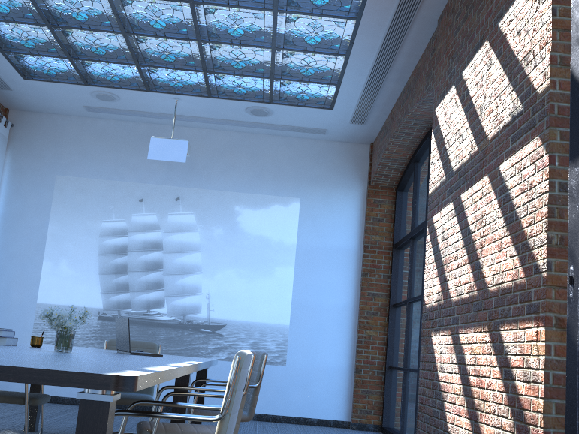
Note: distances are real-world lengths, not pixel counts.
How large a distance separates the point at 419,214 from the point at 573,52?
5.97 m

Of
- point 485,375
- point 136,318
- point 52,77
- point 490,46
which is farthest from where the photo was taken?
point 136,318

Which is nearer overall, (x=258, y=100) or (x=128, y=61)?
(x=128, y=61)

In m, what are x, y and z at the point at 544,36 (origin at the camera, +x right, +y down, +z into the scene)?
(1.33, -0.94, 3.51)

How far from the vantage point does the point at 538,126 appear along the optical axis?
3.46 metres

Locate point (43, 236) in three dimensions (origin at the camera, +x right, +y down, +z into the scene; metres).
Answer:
(-3.42, 0.27, 9.21)

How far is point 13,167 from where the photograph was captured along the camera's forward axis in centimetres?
938

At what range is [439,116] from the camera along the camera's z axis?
18.5 feet

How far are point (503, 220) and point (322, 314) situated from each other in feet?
18.2

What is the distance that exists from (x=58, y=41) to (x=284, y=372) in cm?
501

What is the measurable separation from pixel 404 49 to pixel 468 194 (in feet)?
8.59

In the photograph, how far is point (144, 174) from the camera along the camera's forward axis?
9449mm

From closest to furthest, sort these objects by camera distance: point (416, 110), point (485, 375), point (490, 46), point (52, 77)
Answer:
point (485, 375)
point (490, 46)
point (416, 110)
point (52, 77)

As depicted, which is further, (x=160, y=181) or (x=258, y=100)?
(x=160, y=181)

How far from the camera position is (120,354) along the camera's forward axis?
5084 mm

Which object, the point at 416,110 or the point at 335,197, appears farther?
the point at 335,197

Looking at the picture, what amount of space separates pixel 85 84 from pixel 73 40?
1226 mm

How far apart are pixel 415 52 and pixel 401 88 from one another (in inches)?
35.3

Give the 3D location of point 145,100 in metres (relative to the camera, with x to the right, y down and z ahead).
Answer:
(-1.88, -1.51, 8.73)

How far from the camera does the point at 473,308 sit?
13.8 ft

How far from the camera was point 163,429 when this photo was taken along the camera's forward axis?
13.3 feet

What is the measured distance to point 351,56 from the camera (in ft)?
22.8

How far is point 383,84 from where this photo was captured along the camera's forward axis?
7.56 meters
